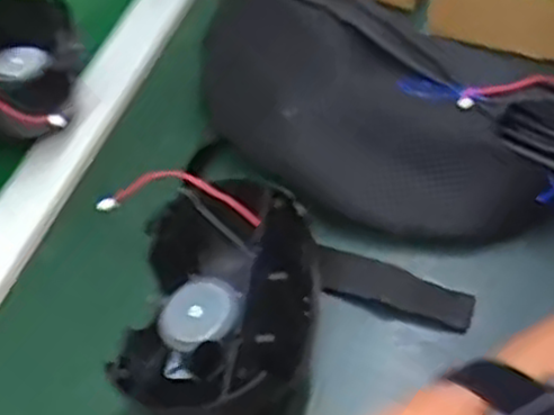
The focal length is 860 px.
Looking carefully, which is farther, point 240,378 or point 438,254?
point 438,254

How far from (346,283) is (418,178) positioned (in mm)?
78

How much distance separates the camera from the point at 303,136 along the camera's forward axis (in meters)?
0.53

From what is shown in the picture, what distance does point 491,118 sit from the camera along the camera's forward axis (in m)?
0.51

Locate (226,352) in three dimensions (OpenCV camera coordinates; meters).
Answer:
(-0.023, 0.068, 0.395)

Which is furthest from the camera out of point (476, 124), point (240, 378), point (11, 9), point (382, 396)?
point (11, 9)

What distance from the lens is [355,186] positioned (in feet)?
1.73

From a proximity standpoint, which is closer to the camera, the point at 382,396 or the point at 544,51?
the point at 382,396

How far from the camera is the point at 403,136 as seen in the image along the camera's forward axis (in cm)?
51.8

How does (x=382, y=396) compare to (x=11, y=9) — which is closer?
(x=382, y=396)

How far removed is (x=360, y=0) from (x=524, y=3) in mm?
125

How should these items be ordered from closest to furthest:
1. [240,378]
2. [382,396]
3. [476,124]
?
[240,378] < [382,396] < [476,124]

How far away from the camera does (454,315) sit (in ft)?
1.60

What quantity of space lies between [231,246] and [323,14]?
17.2 cm

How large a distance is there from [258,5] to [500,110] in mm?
178

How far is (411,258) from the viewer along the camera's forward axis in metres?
0.53

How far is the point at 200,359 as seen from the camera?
1.330 feet

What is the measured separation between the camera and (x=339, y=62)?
534mm

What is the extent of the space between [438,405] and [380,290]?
0.594 ft

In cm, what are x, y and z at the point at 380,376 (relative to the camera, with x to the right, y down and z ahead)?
(5.7, 9.3, 46.8)

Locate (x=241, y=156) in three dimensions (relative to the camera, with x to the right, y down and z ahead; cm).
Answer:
(-2.4, -3.3, 57.6)

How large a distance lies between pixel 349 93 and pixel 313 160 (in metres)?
0.04

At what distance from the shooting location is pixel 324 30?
0.55 m
